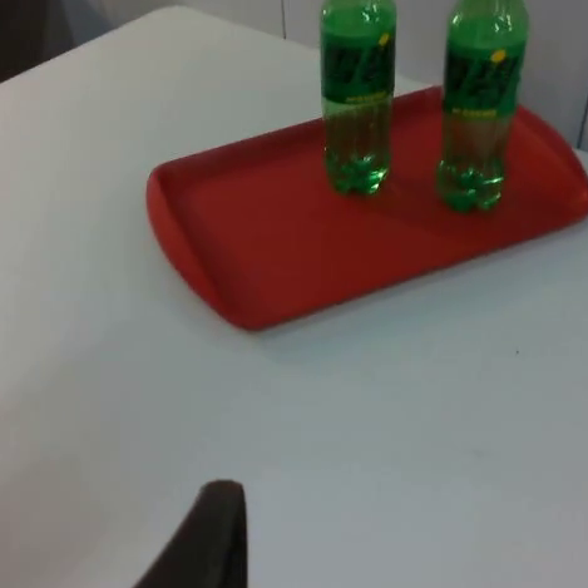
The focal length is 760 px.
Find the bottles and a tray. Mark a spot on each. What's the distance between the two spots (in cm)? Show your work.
Bottles: pixel (356, 114), depth ≈ 65.8 cm
Tray: pixel (256, 237), depth ≈ 68.5 cm
Gap across the image ≈ 13.4 cm
Depth gap = 68.5 - 65.8 = 2.7 cm
Distance = √(gap across the image² + depth gap²) = √(13.4² + 2.7²) = 13.7 cm
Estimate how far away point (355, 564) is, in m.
0.455
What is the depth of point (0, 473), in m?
0.529
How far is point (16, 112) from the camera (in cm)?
89.7
